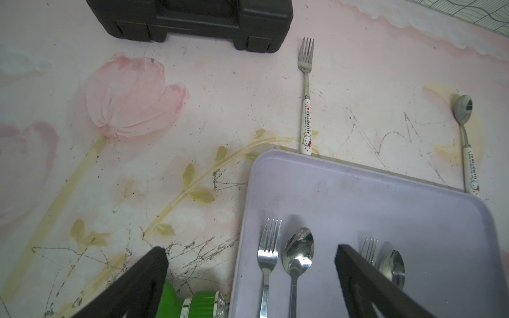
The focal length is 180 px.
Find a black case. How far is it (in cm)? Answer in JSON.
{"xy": [255, 23], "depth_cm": 22.2}
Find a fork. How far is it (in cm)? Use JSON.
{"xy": [308, 42], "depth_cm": 29.9}
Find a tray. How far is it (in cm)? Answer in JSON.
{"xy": [352, 203], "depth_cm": 24.2}
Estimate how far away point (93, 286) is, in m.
0.171
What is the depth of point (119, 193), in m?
0.194
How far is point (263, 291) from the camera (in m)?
0.193
